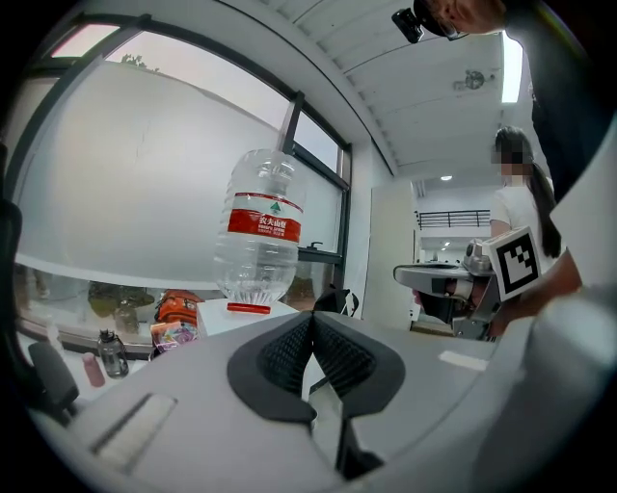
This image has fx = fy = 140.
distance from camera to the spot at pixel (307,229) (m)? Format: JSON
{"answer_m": 1.20}
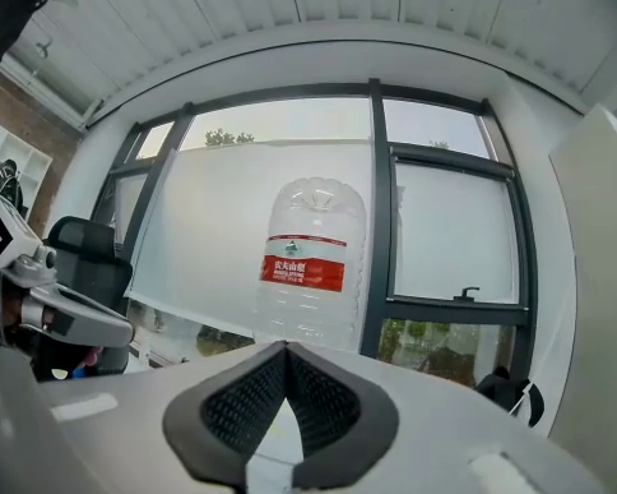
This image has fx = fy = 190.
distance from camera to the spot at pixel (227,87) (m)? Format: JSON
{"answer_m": 1.29}
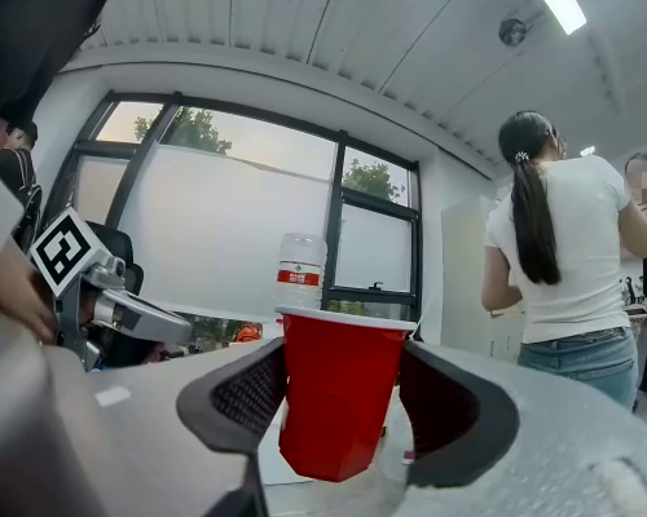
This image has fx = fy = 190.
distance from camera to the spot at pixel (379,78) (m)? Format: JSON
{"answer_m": 1.28}
